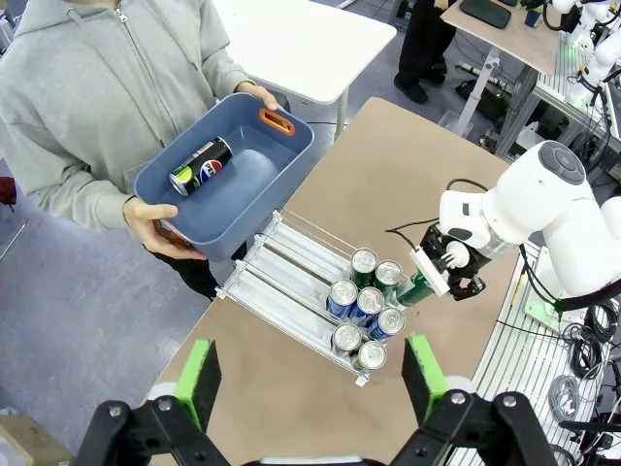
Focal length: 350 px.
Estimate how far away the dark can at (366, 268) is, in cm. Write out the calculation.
Actual span ≈ 4.5 cm
Edges: (352, 268), (375, 269)
Apparent span = √((375 − 352)² + (269 − 268)²) = 23 px
Depth = focal length × actual span ÷ apparent span = 350 × 4.5 ÷ 23 = 68.5 cm
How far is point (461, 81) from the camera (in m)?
2.399
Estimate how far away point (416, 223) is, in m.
0.851
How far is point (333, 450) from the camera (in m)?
0.630
